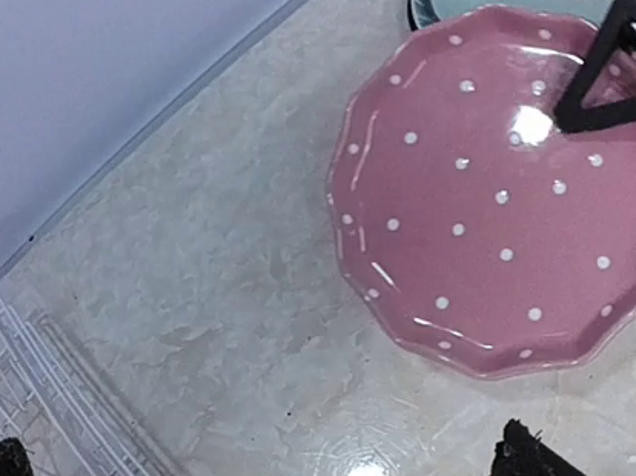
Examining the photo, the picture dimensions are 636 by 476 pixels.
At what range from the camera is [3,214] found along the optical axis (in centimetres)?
49.9

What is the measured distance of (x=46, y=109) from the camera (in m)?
0.467

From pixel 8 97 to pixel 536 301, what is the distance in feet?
1.502

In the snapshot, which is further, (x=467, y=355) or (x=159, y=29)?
(x=159, y=29)

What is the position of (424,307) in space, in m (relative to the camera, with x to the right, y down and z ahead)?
(0.058, 0.038, 0.290)

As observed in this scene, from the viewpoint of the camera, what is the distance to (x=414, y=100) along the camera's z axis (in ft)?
0.999

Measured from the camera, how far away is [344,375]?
36.9 cm

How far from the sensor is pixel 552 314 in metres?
0.262

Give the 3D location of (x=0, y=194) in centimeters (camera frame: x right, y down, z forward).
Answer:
(-31.9, -4.1, 48.3)

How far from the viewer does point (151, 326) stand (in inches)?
16.81

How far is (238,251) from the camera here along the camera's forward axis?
0.437m

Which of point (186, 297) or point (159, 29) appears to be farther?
point (159, 29)

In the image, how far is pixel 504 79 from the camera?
0.283 metres

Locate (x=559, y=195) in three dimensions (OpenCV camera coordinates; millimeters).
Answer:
(127, -20, 266)

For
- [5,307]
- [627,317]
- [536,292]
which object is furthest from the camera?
[5,307]

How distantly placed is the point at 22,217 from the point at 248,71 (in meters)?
0.286

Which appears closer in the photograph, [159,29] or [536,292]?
[536,292]

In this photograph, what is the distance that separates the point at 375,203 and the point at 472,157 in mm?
61

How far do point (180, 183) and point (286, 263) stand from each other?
5.54 inches

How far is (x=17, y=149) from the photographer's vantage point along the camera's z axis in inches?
18.44

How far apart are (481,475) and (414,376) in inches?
3.20

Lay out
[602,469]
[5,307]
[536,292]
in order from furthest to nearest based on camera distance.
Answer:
[5,307] → [602,469] → [536,292]

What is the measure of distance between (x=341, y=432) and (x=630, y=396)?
19.5cm
